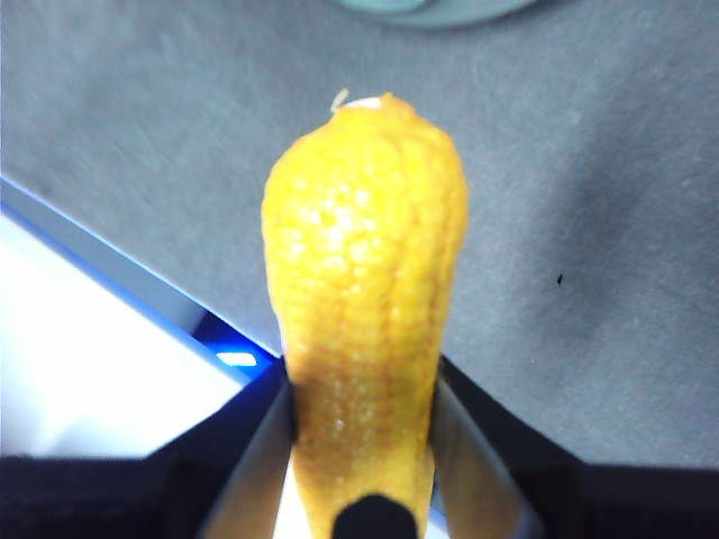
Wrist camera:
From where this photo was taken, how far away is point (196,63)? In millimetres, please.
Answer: 352
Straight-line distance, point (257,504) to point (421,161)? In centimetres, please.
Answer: 7.1
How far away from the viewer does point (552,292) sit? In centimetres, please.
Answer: 29.9
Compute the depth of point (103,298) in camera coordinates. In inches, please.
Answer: 13.8
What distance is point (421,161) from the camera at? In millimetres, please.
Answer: 93
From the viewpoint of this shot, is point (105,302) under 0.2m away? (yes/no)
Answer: No
